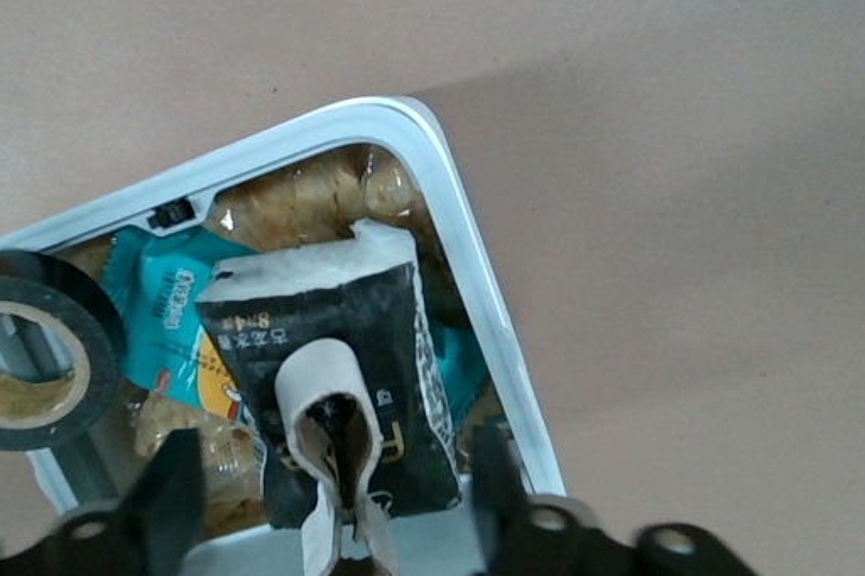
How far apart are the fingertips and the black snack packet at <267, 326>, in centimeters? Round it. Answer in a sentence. The distance separating the black snack packet at <267, 326> from the fingertips is 4 centimeters.
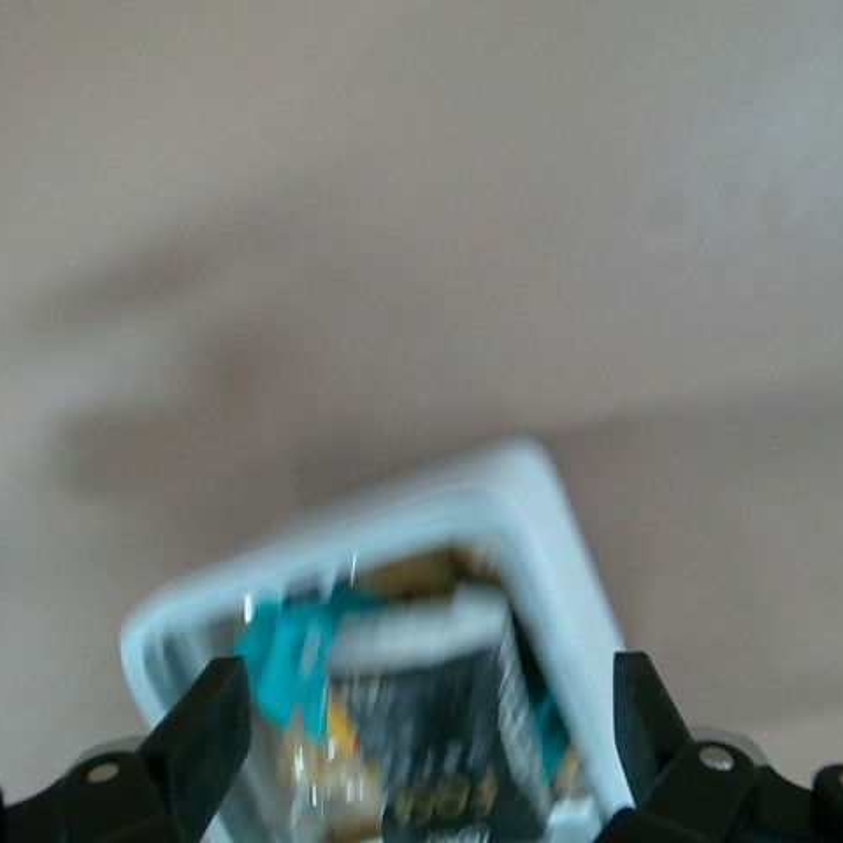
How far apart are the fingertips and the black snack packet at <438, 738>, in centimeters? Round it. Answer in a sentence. The distance separating the black snack packet at <438, 738> from the fingertips is 9 centimeters.
